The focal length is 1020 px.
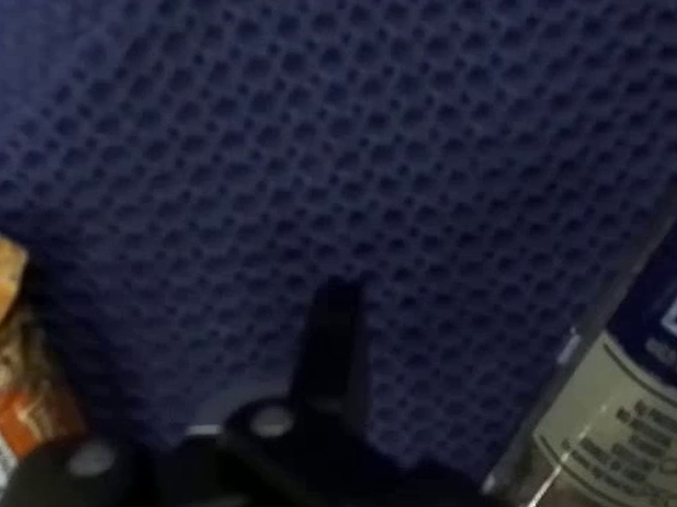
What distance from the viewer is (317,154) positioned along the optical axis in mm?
159

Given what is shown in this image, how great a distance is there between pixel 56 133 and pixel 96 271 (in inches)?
0.96

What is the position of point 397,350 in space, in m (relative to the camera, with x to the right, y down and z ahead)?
(0.010, 0.016, 0.174)

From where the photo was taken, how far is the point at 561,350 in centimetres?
17.4

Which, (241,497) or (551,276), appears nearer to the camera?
(241,497)

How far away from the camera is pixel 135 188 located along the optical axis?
0.530ft

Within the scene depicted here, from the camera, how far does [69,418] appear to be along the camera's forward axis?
0.172 m

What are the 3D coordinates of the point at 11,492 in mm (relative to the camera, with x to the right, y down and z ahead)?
(-32, 23, 107)

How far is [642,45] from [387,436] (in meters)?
0.080

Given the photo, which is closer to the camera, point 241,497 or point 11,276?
point 241,497

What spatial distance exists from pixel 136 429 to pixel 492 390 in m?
0.062

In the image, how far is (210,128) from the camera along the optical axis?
0.158 m

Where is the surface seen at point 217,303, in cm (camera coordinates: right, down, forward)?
(-1.9, 0.8, 17.1)

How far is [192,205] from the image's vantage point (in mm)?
163

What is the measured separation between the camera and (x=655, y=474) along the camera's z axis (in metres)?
0.164

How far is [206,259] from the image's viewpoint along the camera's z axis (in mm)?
167

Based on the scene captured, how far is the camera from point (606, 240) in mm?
163

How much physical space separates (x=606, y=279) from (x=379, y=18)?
0.189 ft

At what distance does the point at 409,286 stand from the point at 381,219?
0.042 ft

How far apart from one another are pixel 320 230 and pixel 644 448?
0.063 m
